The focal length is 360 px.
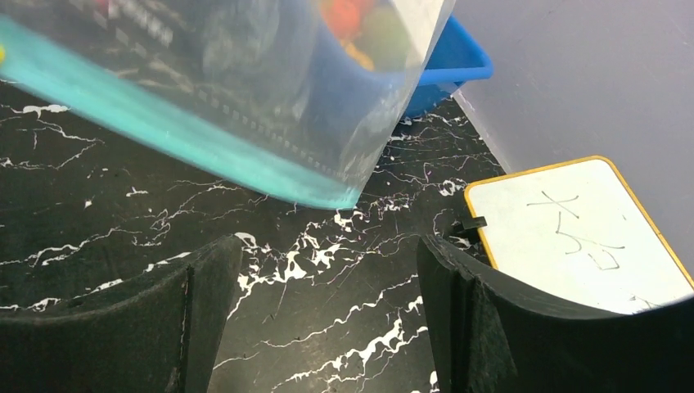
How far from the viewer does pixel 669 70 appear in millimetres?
466

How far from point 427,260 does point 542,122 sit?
1.904 feet

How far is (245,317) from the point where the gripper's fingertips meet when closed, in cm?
17.4

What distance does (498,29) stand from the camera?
0.626 meters

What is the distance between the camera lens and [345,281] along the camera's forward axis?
351 millimetres

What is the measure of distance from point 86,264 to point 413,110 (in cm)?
41.8

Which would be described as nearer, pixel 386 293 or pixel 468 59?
pixel 386 293

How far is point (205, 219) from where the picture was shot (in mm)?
314

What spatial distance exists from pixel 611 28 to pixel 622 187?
235 mm

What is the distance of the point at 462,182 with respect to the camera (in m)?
0.545

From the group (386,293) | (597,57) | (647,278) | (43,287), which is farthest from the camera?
(597,57)

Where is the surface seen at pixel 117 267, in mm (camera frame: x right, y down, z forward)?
(-170, 50, 260)

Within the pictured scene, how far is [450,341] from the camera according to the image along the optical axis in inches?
3.82

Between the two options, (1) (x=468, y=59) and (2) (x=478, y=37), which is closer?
(1) (x=468, y=59)

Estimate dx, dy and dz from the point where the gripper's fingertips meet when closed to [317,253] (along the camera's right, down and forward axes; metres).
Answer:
(-0.022, 0.035, 0.202)

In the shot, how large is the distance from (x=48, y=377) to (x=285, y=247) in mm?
287

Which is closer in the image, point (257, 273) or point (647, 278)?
point (257, 273)

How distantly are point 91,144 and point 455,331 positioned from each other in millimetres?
331

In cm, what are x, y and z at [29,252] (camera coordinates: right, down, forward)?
(-21.7, 3.6, 24.0)

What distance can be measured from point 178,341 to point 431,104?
0.504 m

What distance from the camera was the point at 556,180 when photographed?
0.480 meters

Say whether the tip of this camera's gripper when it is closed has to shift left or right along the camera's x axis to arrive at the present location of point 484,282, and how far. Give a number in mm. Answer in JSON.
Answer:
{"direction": "right", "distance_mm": 43}

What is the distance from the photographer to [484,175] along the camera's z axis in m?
0.588

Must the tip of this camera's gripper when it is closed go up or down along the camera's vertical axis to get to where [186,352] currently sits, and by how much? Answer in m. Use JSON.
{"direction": "down", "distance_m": 0.020}

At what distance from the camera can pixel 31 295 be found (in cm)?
22.9

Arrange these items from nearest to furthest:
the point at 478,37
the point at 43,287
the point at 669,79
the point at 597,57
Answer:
the point at 43,287
the point at 669,79
the point at 597,57
the point at 478,37

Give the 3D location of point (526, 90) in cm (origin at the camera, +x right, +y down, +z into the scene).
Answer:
(30.8, -18.8, 60.6)
